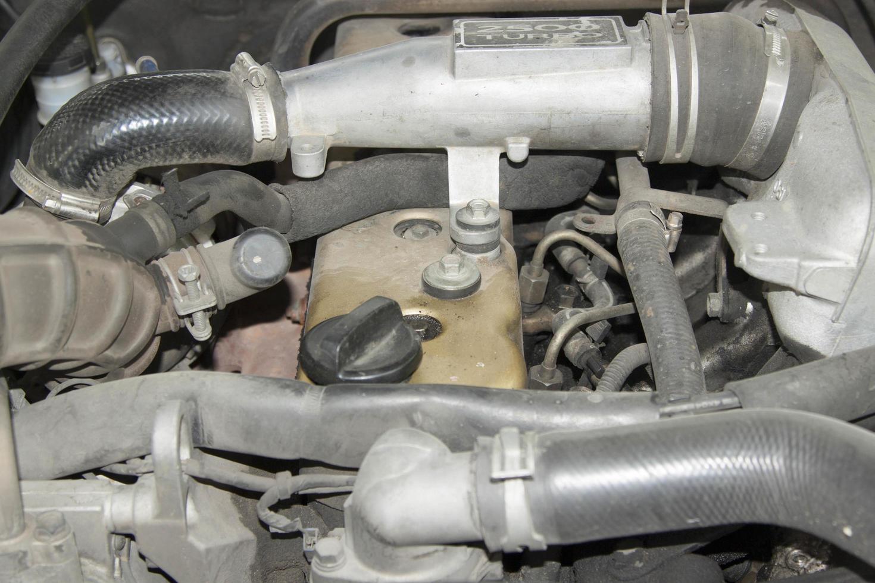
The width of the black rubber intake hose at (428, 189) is 1.3 inches.
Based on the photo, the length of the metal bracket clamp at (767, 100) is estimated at 3.3 inches.
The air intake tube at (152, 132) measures 2.1 inches across.
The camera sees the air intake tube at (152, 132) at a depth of 28.3 inches.
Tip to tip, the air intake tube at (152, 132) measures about 6.5 inches.
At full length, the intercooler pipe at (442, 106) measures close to 18.3 inches.
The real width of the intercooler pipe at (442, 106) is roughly 3.2 inches.
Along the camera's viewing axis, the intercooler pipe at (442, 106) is 29.3 inches out.
